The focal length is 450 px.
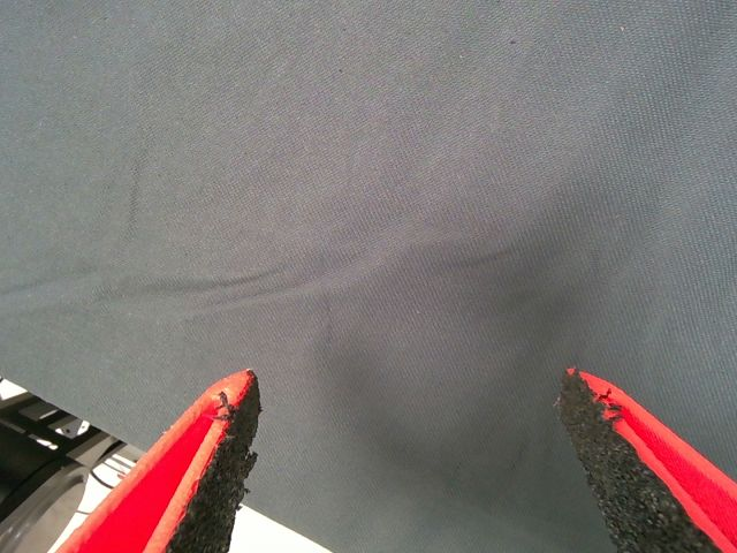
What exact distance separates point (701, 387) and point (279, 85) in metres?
0.17

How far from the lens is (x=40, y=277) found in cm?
16.1

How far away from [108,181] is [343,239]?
0.270 feet

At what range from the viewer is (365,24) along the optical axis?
12.8 centimetres

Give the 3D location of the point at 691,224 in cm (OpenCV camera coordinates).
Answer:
(9.6, -1.8, 13.2)

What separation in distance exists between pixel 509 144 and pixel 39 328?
7.12 inches

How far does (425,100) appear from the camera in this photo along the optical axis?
131mm

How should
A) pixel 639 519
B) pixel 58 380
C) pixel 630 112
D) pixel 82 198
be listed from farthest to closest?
1. pixel 58 380
2. pixel 82 198
3. pixel 630 112
4. pixel 639 519

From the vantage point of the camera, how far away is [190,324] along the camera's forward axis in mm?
159

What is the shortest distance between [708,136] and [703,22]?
3.0cm

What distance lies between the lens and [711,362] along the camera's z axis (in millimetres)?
142

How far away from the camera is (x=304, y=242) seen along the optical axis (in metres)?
0.15

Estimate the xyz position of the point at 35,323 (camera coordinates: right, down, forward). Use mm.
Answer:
(-128, 15, 166)

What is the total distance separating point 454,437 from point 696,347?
0.08 metres

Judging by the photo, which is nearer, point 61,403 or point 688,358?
point 688,358

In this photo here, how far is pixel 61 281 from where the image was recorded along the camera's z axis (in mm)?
161

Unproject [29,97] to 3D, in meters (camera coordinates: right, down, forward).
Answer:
(-0.112, -0.062, 0.144)

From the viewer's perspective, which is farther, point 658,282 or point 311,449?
point 311,449

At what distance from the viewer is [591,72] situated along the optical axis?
12.5 cm

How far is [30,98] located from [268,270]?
9.6cm

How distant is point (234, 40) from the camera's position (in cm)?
13.3

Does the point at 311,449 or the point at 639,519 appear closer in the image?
the point at 639,519

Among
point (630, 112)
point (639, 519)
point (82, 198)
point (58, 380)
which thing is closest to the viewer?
point (639, 519)
